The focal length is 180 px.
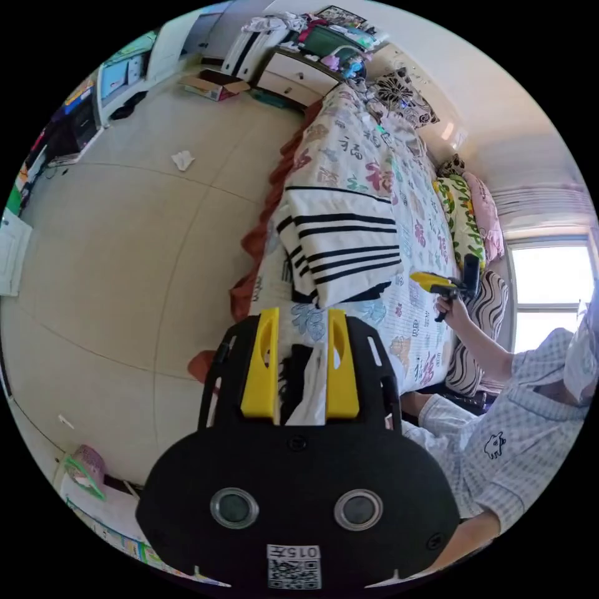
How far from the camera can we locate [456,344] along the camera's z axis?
44.44 inches

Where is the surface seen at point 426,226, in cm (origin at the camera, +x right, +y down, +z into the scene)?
(69.3, -44.8, 78.4)

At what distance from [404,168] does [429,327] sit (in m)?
0.92

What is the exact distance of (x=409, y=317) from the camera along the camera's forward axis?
2.112ft

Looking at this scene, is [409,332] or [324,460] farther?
[409,332]

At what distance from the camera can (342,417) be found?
60 mm

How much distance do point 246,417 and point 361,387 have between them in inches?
1.97

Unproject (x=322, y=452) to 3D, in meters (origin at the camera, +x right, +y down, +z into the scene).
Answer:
(0.006, 0.045, 0.043)

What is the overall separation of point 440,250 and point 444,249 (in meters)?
0.13

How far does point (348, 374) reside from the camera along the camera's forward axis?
0.07 meters

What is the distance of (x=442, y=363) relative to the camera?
92.3 cm

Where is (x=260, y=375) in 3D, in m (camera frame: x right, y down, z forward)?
(-0.019, 0.031, 0.075)

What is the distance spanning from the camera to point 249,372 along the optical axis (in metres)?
0.08

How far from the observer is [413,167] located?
0.82 meters

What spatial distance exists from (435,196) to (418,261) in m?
0.86

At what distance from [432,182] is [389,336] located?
1.44 metres

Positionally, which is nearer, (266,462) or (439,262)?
(266,462)

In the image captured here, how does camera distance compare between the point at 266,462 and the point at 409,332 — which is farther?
the point at 409,332

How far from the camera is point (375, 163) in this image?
0.58 m

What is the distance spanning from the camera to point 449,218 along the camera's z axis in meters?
1.09

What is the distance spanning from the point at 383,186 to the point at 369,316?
53.7 centimetres
